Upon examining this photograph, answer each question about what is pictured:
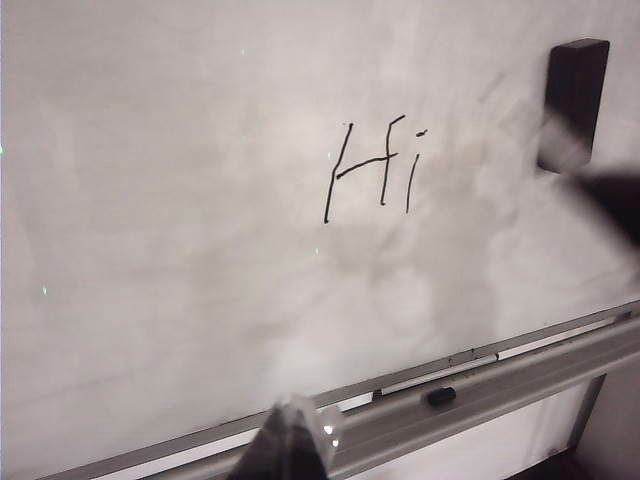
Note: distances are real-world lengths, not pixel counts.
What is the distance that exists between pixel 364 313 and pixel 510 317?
238 millimetres

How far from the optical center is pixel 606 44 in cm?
42.1

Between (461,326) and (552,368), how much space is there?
0.175 metres

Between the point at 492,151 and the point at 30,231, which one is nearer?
the point at 30,231

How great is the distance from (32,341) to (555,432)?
5.129 feet

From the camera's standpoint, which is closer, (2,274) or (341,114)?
(2,274)

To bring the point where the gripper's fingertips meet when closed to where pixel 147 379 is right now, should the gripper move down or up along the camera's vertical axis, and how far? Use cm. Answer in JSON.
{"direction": "down", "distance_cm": 3.1}

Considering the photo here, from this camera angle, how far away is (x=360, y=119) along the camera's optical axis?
1.208ft

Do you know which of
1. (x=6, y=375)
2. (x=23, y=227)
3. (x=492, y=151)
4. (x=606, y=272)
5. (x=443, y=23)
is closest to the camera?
(x=23, y=227)

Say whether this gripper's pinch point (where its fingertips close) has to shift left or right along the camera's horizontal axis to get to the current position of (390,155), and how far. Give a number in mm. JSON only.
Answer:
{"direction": "right", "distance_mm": 75}

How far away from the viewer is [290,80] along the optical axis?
32.9cm

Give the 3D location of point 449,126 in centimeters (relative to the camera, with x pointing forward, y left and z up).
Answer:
(41.2, -11.1, 10.5)

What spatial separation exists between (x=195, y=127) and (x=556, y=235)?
0.451 m

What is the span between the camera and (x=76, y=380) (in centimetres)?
35.5

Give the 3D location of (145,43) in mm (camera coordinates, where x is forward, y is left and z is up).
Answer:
(280, 112, 122)

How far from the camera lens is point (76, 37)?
0.263 metres

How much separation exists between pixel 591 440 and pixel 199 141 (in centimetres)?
167.1

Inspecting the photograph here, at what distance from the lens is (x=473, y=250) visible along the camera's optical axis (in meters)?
0.501

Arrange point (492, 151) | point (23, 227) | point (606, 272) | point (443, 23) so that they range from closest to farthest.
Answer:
point (23, 227) → point (443, 23) → point (492, 151) → point (606, 272)

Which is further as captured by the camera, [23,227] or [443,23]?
[443,23]

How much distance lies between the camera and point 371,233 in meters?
0.425

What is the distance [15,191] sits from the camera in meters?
0.282

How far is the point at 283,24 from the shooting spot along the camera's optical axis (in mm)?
311

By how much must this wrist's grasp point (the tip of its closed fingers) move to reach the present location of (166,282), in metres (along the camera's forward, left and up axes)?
(0.135, 0.106, 0.053)

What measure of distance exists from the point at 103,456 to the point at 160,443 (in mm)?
47

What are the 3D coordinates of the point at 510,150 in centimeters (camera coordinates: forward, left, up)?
(45.9, -18.6, 9.3)

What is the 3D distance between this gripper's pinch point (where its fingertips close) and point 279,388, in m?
0.250
